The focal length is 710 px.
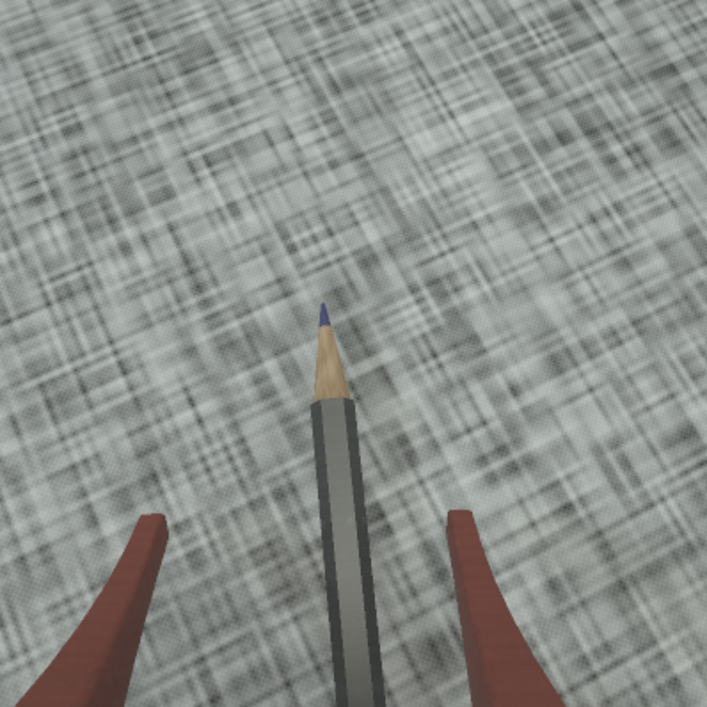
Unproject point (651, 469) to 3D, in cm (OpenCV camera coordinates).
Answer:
(7.4, 2.9, 17.3)

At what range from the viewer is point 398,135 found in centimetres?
20.1

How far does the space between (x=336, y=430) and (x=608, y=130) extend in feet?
0.388

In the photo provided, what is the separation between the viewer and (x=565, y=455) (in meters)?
0.174

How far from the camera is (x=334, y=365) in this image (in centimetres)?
17.2

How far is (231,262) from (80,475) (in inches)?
2.60

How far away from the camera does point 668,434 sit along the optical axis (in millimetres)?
176

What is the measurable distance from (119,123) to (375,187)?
0.074 m

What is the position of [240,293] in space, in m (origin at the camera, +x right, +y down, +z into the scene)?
(-0.029, -0.015, 0.187)

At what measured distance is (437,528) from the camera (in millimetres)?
168

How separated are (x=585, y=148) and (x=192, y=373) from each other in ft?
0.412

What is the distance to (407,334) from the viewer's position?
0.183m

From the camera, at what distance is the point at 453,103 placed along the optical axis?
0.205 meters

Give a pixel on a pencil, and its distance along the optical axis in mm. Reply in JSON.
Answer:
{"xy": [352, 613], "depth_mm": 153}

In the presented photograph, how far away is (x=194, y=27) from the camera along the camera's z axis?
212 mm
